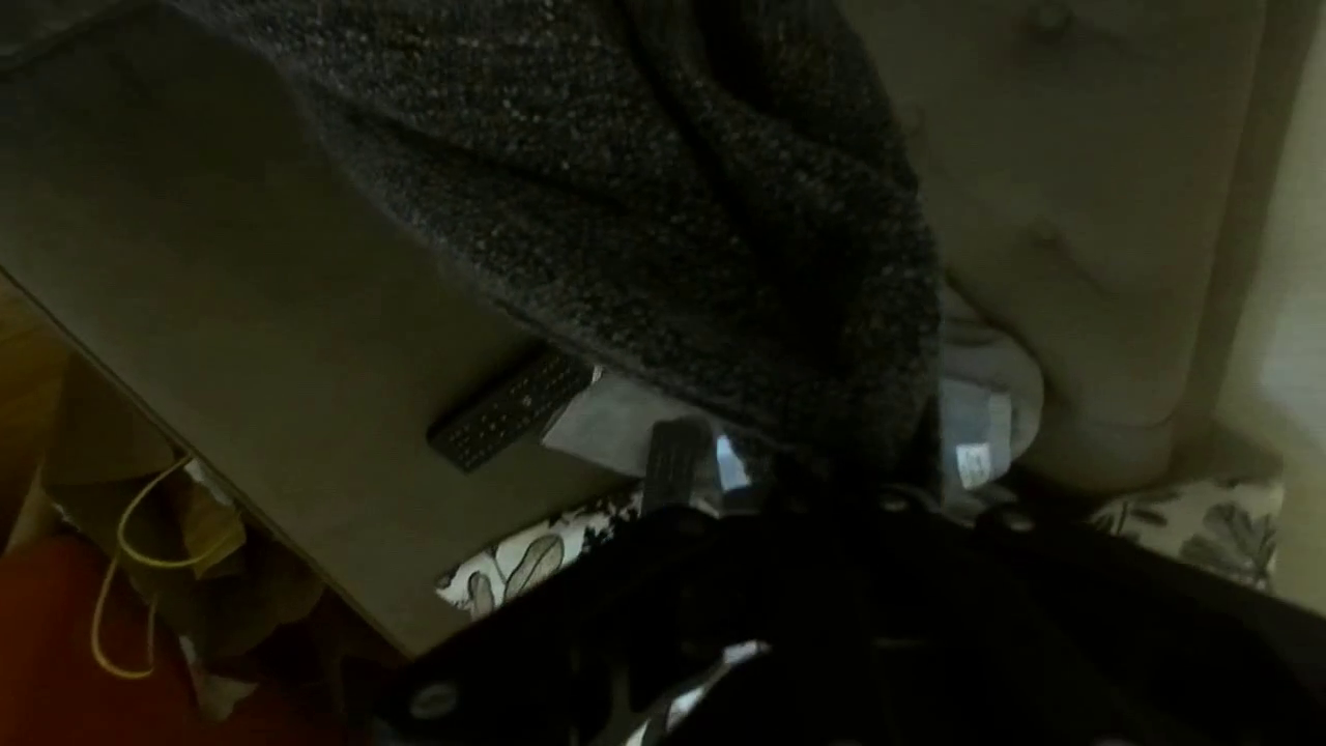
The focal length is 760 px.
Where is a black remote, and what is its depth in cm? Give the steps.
Pixel: (507, 410)
Edges: (494, 380), (527, 430)
Size in pixels = sqrt((527 - 494)**2 + (430 - 380)**2) = 60 px
Actual size ~ 5.5 cm
Distance = focal length * actual size / size in pixels = 760 * 5.5 / 60 = 69.7 cm
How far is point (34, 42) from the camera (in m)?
0.461
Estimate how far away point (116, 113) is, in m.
0.491
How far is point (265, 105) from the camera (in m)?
0.515
